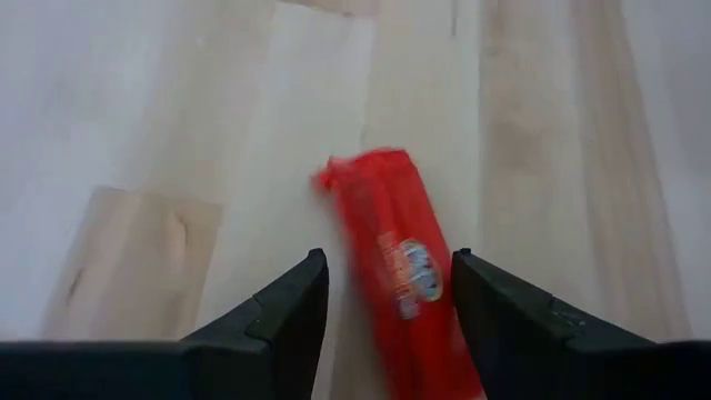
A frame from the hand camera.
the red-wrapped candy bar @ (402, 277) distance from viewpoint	0.105 metres
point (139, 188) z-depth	0.119 metres
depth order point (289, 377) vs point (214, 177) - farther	point (214, 177)
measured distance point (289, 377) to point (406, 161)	0.077 metres
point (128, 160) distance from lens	0.122 metres
